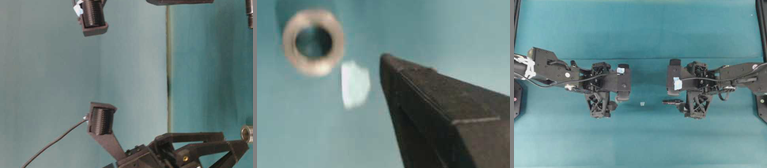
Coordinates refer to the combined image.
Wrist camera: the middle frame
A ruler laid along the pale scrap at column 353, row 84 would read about 0.8 in.
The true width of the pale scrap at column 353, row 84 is 0.5 in.
